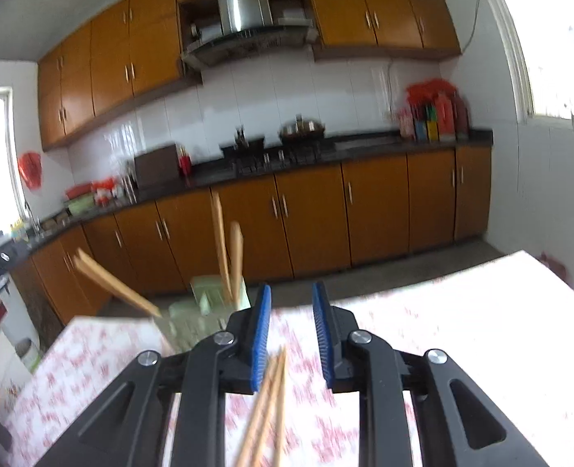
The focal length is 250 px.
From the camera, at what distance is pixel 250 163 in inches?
59.44

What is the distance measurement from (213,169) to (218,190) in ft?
1.46

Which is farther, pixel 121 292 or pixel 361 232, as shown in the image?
pixel 361 232

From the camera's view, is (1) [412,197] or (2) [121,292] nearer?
(2) [121,292]

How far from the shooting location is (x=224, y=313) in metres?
0.27

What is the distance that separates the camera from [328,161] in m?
1.32

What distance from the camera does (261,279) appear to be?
1.61m

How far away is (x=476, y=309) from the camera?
34.2cm

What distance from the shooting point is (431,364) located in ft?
0.20

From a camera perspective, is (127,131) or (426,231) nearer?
(426,231)

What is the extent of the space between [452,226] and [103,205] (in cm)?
266.0

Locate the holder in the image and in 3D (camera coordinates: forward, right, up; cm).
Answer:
(210, 298), at (33.5, -10.7, -9.1)

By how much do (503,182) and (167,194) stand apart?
2.20 metres

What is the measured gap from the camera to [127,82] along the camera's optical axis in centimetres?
125.3

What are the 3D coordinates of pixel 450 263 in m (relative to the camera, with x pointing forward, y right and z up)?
(1.412, 1.086, -0.201)

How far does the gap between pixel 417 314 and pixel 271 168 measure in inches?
45.27

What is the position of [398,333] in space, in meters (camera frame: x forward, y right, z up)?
(0.354, 0.178, -0.162)

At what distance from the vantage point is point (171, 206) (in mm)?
1398
